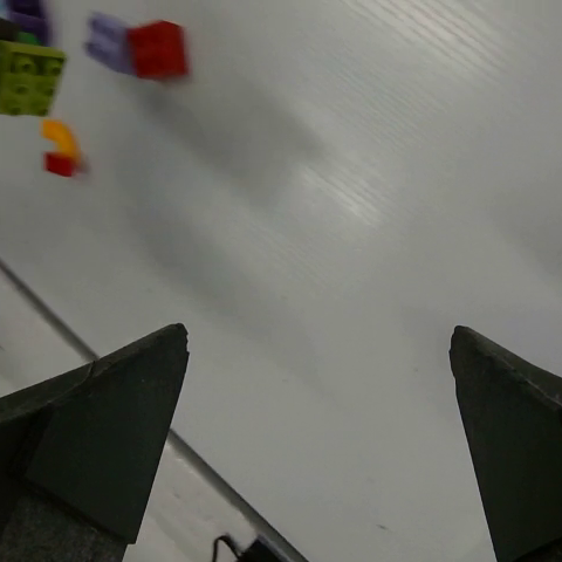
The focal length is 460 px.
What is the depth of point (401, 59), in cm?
26.0
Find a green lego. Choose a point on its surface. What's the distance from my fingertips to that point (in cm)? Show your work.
Where the fingertips would meet: at (317, 335), depth: about 14.9 cm
Green lego: at (24, 70), depth: about 25.5 cm
Forward = object depth - fingertip depth = 25.5 - 14.9 = 10.6 cm
Right of the fingertips: about -16.8 cm
Down from the fingertips: about -13.5 cm
Distance = sqrt(forward^2 + right^2 + down^2) = sqrt(10.6^2 + (-16.8)^2 + (-13.5)^2) = 24.0 cm
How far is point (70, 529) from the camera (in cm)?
8.5
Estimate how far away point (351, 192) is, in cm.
29.3
